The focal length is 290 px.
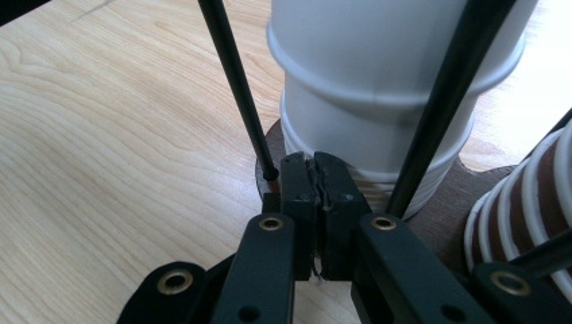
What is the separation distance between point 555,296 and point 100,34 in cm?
35.5

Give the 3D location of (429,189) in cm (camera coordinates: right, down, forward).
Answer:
(5.1, 0.9, 10.2)

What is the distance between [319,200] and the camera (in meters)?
0.08

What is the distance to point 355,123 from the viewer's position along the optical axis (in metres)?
0.08

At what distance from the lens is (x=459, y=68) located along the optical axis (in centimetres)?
4.8

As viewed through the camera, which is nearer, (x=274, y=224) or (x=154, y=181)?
(x=274, y=224)

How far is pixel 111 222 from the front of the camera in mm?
163

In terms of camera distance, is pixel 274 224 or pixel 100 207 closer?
pixel 274 224

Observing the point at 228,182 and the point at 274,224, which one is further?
the point at 228,182

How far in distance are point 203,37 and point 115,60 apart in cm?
7.9

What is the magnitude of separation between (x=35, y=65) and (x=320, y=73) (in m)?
0.31

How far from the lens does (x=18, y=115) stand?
8.83 inches

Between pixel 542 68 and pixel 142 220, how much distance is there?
0.904ft

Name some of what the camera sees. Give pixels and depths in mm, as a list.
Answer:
- white cups (378, 88): 66 mm

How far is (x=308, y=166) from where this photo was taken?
0.09 meters

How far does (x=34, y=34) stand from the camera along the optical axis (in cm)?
29.4

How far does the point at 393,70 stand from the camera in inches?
2.42

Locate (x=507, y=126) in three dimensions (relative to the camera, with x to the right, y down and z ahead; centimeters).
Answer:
(13.4, -2.2, 17.4)
